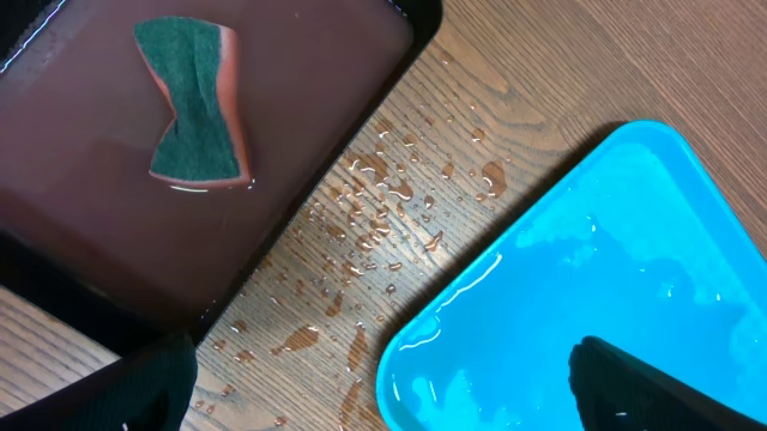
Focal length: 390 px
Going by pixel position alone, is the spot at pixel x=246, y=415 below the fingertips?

Yes.

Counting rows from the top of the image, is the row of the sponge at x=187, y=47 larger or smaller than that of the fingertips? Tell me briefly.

The row number is smaller for the sponge at x=187, y=47.

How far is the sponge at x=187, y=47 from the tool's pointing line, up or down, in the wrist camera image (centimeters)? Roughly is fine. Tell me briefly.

A correction of 6 centimetres up.

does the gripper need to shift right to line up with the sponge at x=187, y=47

No

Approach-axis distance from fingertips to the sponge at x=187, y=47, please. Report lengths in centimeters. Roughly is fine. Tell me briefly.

16 centimetres or so.

